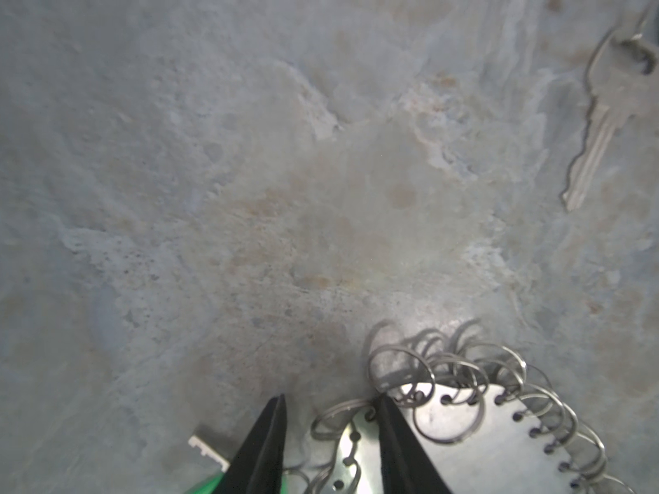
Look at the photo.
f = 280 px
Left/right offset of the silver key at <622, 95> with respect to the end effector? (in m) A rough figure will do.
right: 0.09 metres
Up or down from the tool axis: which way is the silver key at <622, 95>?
up
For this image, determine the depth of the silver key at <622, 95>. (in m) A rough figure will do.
0.09 metres
